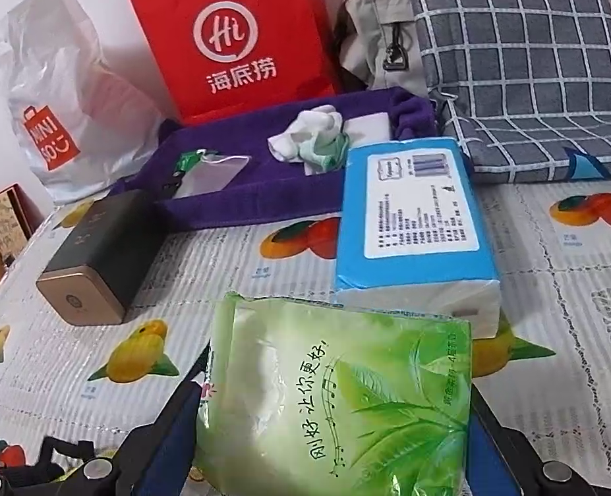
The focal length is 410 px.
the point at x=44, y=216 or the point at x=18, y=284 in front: The point at x=18, y=284
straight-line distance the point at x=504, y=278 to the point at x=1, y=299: 57.8 cm
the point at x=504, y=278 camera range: 25.2 cm
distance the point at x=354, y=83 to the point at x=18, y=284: 53.7 cm
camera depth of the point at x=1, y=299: 43.4 cm
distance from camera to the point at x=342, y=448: 8.6 cm
